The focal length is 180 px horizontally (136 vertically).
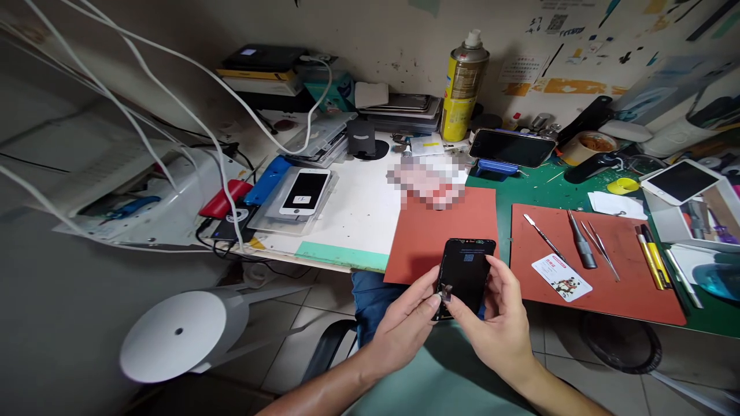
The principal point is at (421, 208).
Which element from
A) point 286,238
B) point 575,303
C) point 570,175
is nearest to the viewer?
point 575,303

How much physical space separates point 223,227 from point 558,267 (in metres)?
0.587

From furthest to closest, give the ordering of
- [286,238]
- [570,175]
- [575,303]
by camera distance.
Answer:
[570,175], [286,238], [575,303]

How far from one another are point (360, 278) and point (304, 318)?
2.663 ft

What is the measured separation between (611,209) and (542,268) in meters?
0.220

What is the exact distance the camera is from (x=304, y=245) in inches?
13.52

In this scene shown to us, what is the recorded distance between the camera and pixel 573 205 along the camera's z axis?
0.378 m

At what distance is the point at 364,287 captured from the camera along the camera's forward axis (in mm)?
510

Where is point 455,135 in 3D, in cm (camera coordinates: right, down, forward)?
(8.1, -23.2, 44.3)

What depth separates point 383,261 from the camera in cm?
32.5

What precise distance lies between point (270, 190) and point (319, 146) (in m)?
0.156

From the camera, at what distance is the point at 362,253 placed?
33.3cm

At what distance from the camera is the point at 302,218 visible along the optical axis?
0.355m

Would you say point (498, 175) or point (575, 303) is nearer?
point (575, 303)

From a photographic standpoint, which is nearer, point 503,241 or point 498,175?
point 503,241

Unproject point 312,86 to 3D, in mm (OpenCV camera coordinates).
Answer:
(-242, -360, 409)

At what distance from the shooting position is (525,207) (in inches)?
14.57

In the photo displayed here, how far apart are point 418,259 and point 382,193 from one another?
19.4cm

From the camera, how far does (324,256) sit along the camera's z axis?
333 millimetres

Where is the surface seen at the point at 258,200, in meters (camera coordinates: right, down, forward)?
(-0.313, -0.021, 0.353)

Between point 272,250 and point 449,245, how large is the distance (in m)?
0.335

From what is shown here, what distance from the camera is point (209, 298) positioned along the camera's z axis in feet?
1.963
